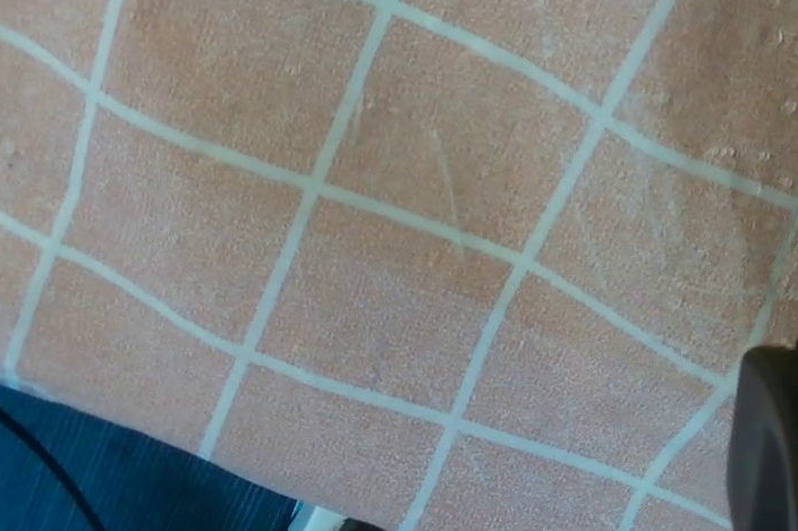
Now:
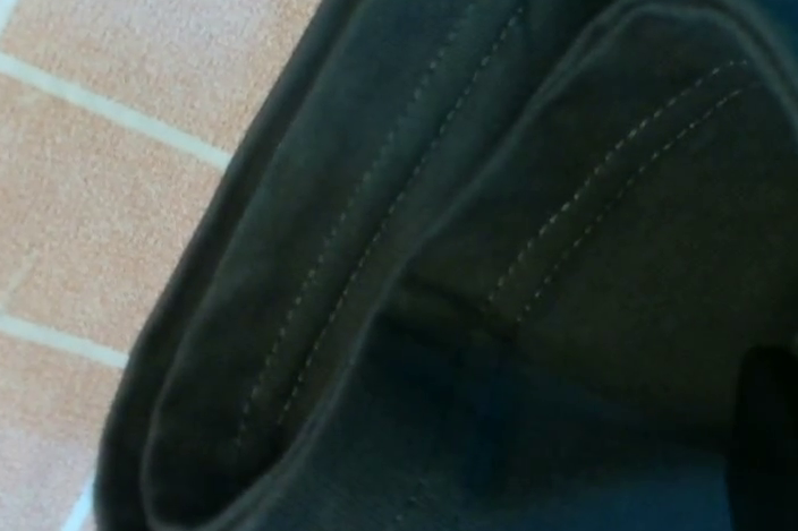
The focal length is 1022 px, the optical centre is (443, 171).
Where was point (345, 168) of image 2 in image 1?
out of view
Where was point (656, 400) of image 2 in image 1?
out of view
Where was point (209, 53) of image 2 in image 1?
out of view
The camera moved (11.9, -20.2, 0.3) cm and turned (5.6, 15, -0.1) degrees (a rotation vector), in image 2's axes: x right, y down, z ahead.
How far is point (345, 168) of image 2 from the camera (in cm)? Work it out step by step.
Same point in image 1: out of view, so can't triangulate
Depth by eye: about 15.6 cm
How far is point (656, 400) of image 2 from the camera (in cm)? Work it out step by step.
Same point in image 1: out of view, so can't triangulate
Depth by eye: about 15.8 cm
